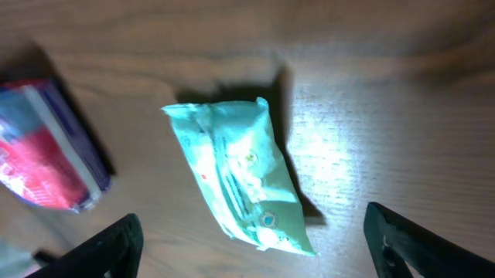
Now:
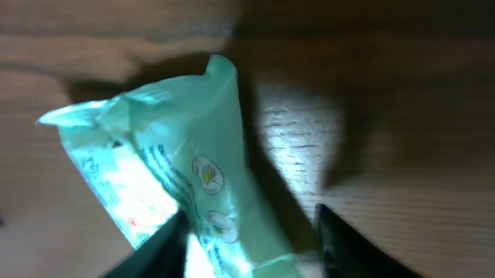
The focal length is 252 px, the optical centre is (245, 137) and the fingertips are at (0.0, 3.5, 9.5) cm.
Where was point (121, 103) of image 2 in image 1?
[208, 110]
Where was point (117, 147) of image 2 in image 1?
[201, 132]
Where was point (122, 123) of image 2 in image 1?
[206, 121]
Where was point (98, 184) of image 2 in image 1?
[187, 150]
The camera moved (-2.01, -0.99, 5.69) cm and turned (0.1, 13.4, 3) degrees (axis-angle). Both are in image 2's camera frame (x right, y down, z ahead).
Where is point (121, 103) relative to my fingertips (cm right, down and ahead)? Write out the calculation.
In image 1: (208, 110)
Lens distortion: too large to triangulate
Depth ≈ 7.8 cm
Right of the camera = (x - centre x) × depth / focal length = (121 - 245) × 7.8 / 252 = -3.8 cm
Down from the camera = (y - centre y) × depth / focal length = (103 - 137) × 7.8 / 252 = -1.1 cm
From the fingertips = (right, down, depth) - fingertips = (-3.8, -1.1, 7.8) - (0.0, 3.5, 9.5) = (-3.8, -4.6, -1.7) cm
Is that point where the fingertips would close? no
